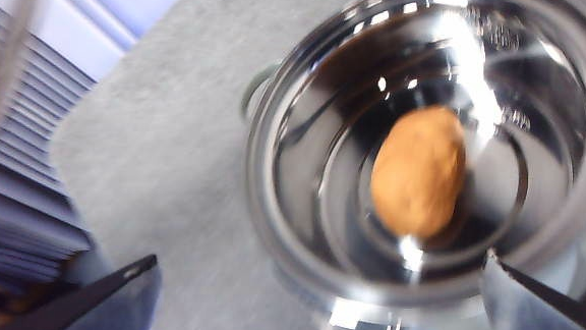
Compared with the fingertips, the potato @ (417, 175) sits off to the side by 6 centimetres right.
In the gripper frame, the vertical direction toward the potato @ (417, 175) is down.
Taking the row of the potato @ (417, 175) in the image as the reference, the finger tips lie below it.
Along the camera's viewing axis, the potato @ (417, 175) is 30 centimetres out.
